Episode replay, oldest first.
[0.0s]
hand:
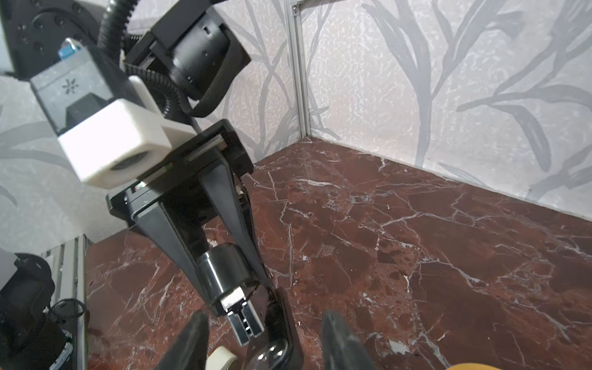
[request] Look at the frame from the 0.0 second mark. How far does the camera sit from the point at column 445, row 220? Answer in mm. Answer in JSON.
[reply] {"value_mm": 489}
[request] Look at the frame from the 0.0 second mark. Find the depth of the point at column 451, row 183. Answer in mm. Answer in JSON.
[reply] {"value_mm": 573}
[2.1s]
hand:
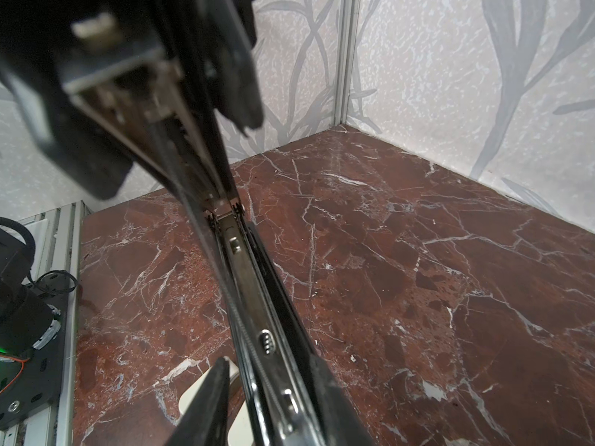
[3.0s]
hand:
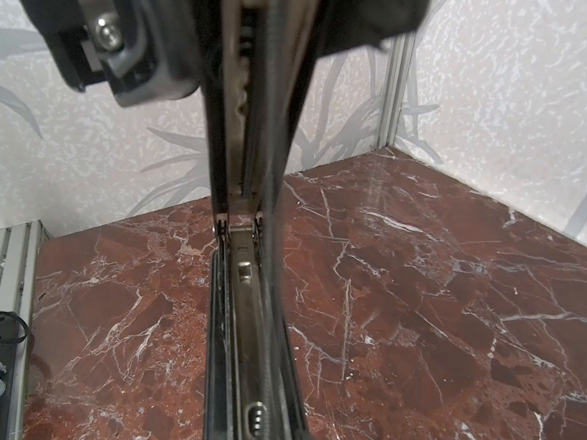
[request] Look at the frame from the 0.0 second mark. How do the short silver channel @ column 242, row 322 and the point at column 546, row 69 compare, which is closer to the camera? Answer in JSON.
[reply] {"value": "short silver channel @ column 242, row 322"}
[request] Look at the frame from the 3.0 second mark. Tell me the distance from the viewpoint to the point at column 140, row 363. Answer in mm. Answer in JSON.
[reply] {"value_mm": 336}
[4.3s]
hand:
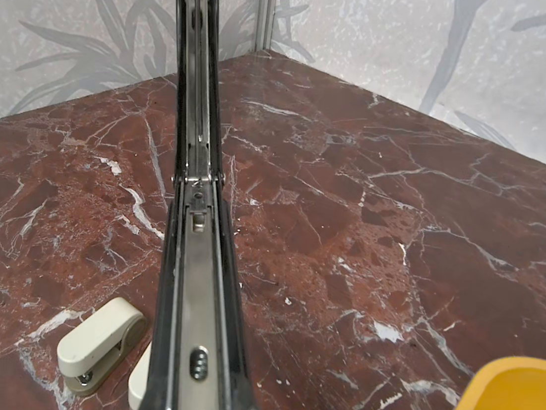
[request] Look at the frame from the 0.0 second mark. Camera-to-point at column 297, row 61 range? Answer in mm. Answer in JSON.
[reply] {"value_mm": 806}
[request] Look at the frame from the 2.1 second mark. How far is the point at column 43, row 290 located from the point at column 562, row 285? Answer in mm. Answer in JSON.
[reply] {"value_mm": 705}
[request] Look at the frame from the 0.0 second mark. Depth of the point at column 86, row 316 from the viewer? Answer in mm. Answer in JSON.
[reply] {"value_mm": 389}
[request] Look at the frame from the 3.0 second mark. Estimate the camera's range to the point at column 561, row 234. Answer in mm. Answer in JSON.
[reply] {"value_mm": 535}
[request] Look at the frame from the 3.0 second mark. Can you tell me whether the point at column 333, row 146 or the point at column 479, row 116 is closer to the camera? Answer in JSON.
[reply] {"value": "point at column 479, row 116"}
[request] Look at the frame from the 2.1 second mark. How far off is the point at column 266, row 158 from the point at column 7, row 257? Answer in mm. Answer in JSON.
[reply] {"value_mm": 493}
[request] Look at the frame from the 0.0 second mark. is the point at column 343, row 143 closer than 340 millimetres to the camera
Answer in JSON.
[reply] {"value": false}
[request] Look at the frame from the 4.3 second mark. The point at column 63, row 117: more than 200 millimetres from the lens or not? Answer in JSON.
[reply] {"value": true}
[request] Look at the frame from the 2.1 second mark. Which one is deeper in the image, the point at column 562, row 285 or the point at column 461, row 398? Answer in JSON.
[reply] {"value": "point at column 562, row 285"}
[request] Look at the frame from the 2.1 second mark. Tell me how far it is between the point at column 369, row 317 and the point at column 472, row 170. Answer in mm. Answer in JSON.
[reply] {"value_mm": 422}
